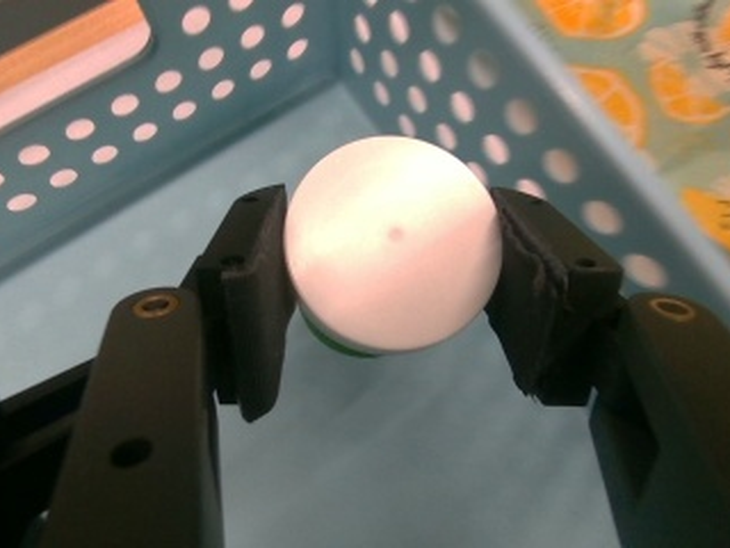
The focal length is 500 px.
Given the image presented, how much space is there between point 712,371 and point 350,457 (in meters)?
0.117

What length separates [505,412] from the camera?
0.167 meters

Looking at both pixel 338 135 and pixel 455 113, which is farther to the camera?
pixel 338 135

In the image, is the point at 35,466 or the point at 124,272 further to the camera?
the point at 124,272

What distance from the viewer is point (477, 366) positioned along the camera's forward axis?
0.170 m

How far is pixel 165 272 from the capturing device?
16.8 cm

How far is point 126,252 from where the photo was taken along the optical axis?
6.61 inches

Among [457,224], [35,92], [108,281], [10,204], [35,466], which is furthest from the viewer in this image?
[108,281]

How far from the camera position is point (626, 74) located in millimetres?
186

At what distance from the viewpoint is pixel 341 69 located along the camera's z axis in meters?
0.181

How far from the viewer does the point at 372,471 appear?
159 mm

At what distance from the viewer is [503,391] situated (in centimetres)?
16.9

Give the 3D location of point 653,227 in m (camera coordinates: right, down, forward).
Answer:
(0.059, -0.010, 0.102)

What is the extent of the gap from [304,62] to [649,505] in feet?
0.530

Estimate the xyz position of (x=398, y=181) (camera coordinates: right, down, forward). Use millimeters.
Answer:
(7, -19, 101)

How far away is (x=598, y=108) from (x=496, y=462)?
0.114 metres

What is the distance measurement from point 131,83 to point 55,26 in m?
0.027

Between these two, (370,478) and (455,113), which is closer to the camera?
(455,113)

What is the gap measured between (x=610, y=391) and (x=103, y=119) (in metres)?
0.144

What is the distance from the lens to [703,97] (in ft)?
0.605

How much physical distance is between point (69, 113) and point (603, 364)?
14.2 cm

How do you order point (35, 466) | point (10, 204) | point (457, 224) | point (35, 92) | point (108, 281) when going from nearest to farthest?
point (35, 466)
point (457, 224)
point (35, 92)
point (10, 204)
point (108, 281)

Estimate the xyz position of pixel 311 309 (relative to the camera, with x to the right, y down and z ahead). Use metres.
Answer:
(-0.010, 0.007, 0.095)
